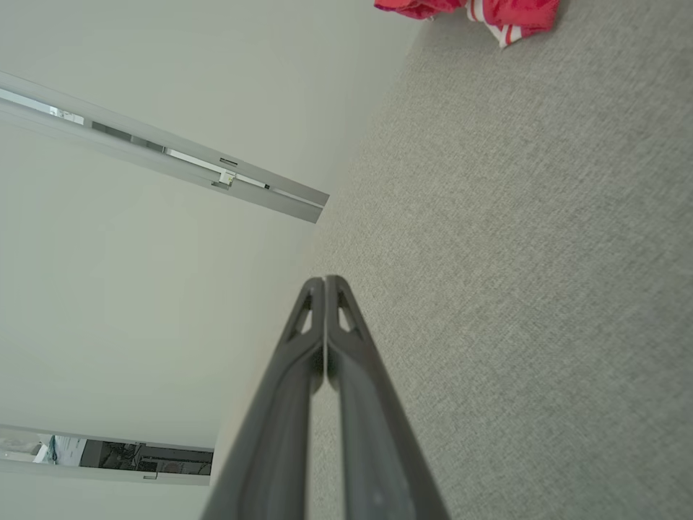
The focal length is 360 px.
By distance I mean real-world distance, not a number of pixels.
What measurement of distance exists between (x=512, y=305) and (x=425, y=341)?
0.059 m

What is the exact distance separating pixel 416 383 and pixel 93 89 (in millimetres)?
733

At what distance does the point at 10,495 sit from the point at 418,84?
1364mm

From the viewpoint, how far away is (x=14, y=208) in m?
0.678

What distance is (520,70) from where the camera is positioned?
21.6cm

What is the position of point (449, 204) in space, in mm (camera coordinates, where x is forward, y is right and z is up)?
(237, 66, 36)

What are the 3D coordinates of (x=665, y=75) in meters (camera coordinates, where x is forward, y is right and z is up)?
(0.147, 0.127, 0.074)

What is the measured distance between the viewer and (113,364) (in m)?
0.971

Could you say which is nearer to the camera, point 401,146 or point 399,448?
point 399,448

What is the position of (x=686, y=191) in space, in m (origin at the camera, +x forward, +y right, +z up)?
(0.133, 0.120, 0.024)

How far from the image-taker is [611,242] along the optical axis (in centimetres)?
15.0

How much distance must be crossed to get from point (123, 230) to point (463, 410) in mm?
811

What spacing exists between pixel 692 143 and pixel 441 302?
0.128 m

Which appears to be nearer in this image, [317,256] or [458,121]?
[458,121]

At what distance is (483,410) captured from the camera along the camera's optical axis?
0.585 ft

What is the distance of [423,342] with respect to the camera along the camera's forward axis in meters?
0.223

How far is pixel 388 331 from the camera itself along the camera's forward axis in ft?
0.825

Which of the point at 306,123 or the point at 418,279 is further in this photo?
the point at 306,123

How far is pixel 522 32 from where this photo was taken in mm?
216

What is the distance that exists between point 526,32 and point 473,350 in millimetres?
185

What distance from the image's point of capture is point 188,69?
0.611 metres

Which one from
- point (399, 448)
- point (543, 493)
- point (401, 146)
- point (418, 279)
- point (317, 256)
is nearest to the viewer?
point (399, 448)

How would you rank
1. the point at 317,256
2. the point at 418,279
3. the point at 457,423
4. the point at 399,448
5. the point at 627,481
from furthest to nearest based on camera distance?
the point at 317,256
the point at 418,279
the point at 457,423
the point at 627,481
the point at 399,448
